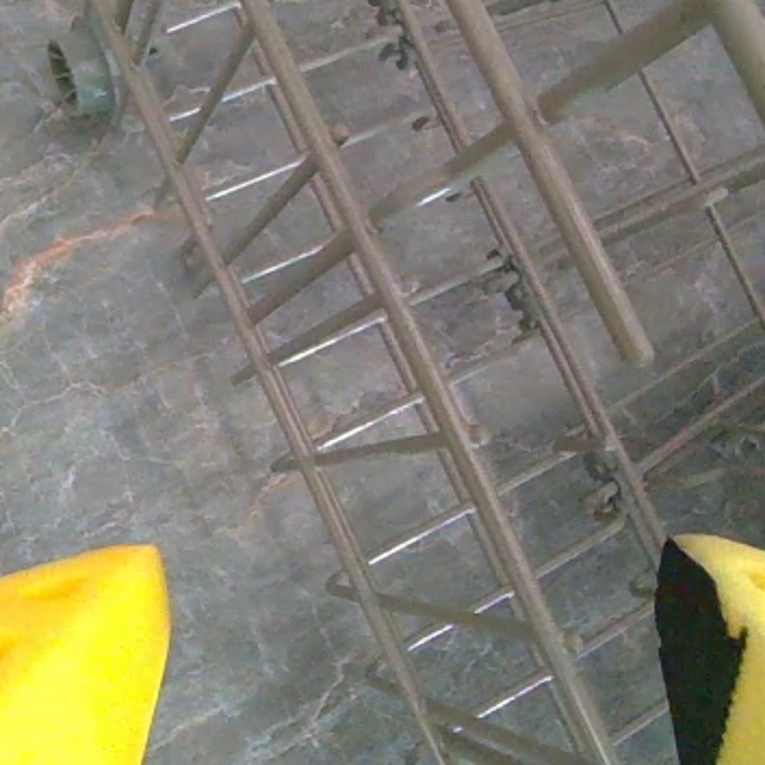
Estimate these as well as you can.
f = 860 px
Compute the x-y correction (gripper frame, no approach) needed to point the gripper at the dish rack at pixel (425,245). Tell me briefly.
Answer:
You'd move 6 millimeters to the right and 71 millimeters down.
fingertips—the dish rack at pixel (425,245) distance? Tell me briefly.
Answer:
approx 258 millimeters
